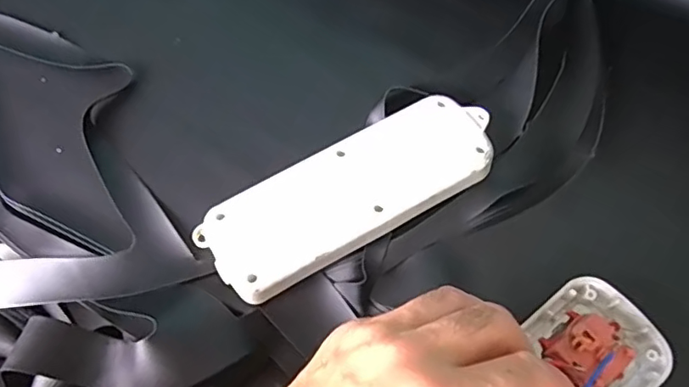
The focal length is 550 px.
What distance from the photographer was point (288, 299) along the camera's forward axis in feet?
0.93

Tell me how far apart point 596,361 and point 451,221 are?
0.10 m

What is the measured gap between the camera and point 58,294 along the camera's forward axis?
0.29 meters

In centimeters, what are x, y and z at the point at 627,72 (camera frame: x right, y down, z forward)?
(16.8, -7.2, 32.6)

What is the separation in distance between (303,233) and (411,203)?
0.06m

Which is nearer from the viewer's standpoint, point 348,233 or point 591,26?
point 348,233

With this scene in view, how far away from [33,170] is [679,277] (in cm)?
36.9

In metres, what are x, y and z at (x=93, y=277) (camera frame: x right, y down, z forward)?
(-0.132, 0.045, 0.290)

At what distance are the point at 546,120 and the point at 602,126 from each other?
33 mm

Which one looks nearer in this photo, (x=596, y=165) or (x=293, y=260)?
(x=293, y=260)

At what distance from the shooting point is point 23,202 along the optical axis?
0.31 metres

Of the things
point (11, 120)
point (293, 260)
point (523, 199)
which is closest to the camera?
point (293, 260)

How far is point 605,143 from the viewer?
1.028 feet

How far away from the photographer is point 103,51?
35.7 cm

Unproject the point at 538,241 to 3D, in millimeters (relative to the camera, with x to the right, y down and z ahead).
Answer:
(104, 26, 293)

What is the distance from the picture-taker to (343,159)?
298 millimetres

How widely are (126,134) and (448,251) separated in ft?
0.66

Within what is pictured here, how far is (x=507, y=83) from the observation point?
33.2 cm

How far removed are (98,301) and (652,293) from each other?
0.964 feet

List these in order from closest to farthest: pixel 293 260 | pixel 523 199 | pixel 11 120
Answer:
1. pixel 293 260
2. pixel 523 199
3. pixel 11 120

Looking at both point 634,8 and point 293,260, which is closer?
point 293,260

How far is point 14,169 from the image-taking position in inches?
12.52

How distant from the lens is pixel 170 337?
10.11 inches
